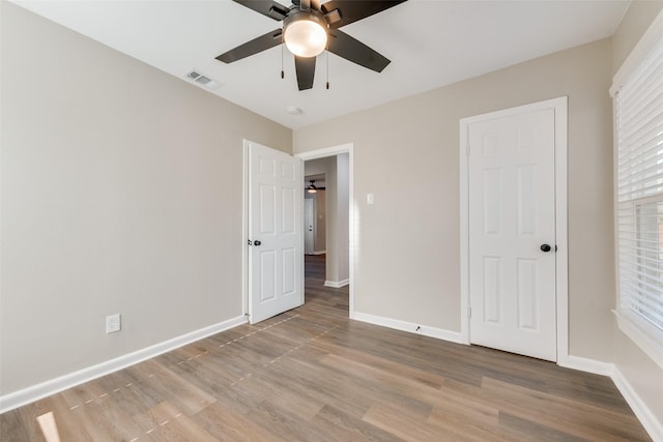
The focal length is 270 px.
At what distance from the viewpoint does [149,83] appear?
7.57 ft

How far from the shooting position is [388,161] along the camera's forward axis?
2951 mm

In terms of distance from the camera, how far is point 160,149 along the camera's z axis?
237 cm

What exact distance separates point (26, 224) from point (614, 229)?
390 centimetres

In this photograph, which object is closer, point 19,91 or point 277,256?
point 19,91

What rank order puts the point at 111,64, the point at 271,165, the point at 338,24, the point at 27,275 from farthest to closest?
the point at 271,165 → the point at 111,64 → the point at 27,275 → the point at 338,24

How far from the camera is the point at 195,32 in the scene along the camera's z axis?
1.90 metres

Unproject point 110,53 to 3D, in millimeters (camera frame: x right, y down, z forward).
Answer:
(-1679, -1274, 2080)

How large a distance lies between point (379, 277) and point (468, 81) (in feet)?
6.87

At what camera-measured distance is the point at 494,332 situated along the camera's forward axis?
237cm

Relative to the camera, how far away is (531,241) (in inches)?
87.0

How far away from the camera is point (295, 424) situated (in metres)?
1.53

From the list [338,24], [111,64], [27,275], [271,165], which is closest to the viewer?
[338,24]

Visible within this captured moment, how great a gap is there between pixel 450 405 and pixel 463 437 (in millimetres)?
252

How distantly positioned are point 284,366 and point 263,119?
269 centimetres

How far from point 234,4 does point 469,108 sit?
2043 mm

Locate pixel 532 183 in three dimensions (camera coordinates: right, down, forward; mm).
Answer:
(1621, -300, 2205)

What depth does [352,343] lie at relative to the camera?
2547 mm

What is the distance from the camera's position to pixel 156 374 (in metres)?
2.04

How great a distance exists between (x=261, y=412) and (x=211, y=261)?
1.58m

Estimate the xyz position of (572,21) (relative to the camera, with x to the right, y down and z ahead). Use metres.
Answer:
(1.58, -1.31, 1.79)

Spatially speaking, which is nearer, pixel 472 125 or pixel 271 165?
pixel 472 125

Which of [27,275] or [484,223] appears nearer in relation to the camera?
[27,275]
